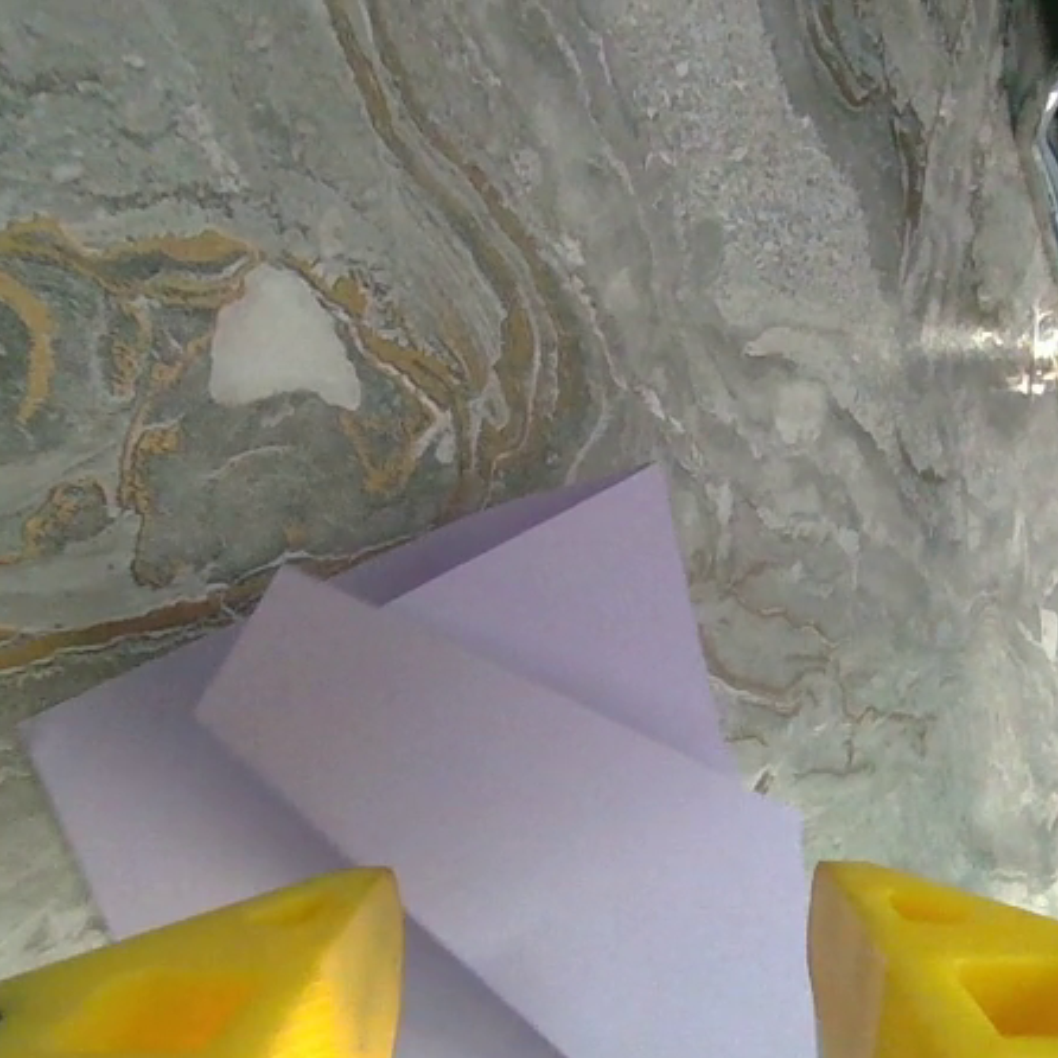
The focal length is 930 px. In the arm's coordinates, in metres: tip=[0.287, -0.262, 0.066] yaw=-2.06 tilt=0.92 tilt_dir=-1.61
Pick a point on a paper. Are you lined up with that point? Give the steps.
Paper: at (179, 831)
Spot straight below the gripper: (312, 802)
Error right in the image ~ -0.018 m
Error up in the image ~ 0.000 m
Image right, in the arm's axes = (cos(yaw), sin(yaw)) = (cos(-2.06), sin(-2.06)) = (-0.470, -0.883)
Image up, in the arm's axes = (-sin(yaw), cos(yaw)) = (0.883, -0.470)
Move = error right * image right + error up * image up = -0.018 * (-0.470, -0.883) + 0.000 * (0.883, -0.470) = (0.008, 0.016) m
Target = tip + move = (0.287, -0.262) + (0.008, 0.016) = (0.295, -0.246) m
Length of the move = sqrt(0.008**2 + 0.016**2) = 0.018 m
Lined up (within 0.02 m)? 0.018 < 0.02, so yes
